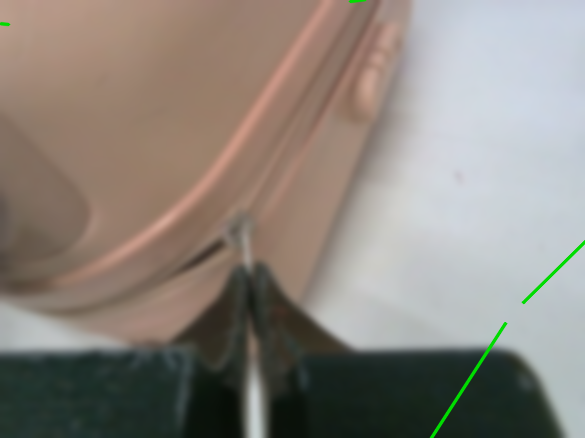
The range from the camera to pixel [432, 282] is 23.4 cm.
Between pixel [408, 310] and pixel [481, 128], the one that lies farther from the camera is pixel [481, 128].
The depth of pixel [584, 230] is 22.9 cm.
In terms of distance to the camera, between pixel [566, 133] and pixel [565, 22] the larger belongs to pixel [565, 22].
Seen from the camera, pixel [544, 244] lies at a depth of 23.0 cm.
